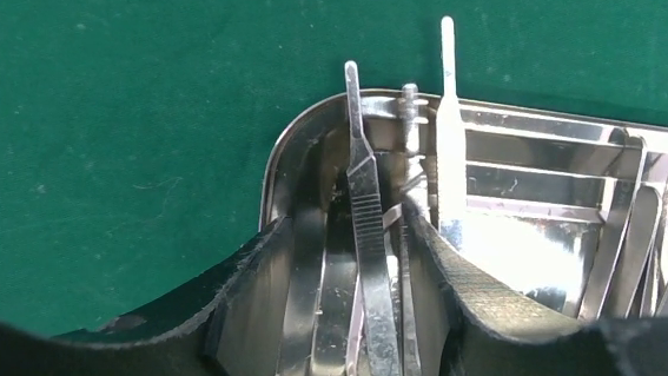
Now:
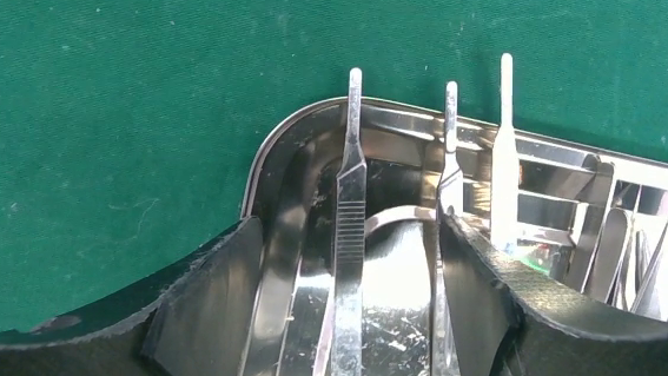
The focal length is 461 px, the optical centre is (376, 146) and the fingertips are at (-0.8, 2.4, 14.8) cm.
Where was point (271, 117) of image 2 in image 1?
[291, 91]
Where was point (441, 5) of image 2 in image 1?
out of view
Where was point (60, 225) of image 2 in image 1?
[87, 206]
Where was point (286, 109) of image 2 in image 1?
[307, 83]
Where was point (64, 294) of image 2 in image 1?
[95, 273]
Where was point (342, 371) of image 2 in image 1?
[380, 359]
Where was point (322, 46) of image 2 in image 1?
[341, 15]
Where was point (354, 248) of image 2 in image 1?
[374, 240]
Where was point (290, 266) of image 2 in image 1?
[315, 262]
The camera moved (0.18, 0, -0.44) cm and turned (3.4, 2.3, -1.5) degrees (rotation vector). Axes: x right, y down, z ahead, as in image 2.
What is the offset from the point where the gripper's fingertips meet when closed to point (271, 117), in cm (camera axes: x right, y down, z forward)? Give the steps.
In image 1: (291, 91)
Lens distortion: small
With the camera's turn undone = (291, 91) rotated by (-3.4, -2.3, 1.5) degrees = (273, 116)
Parallax in x = 273 - 271 = 2 px, too small to triangulate
Depth by eye: about 15.1 cm
Right of the camera = (x - centre x) * depth / focal length = (271 - 376) * 15.1 / 461 = -3.4 cm
Down from the camera = (y - centre y) * depth / focal length = (117 - 146) * 15.1 / 461 = -0.9 cm
Offset = (right, down, depth) - fingertips = (-3.4, -0.9, 15.1) - (-0.8, 2.4, 14.8) = (-2.6, -3.3, 0.3) cm
Would closing now pinch that exact spot? no
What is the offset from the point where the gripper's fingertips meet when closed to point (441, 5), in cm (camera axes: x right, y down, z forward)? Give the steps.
In image 1: out of view, so can't triangulate
Depth by eye: about 15.3 cm
Right of the camera = (x - centre x) * depth / focal length = (441 - 376) * 15.3 / 461 = 2.2 cm
Down from the camera = (y - centre y) * depth / focal length = (5 - 146) * 15.3 / 461 = -4.7 cm
Offset = (right, down, depth) - fingertips = (2.2, -4.7, 15.3) - (-0.8, 2.4, 14.8) = (3.0, -7.1, 0.5) cm
Would closing now pinch that exact spot? no
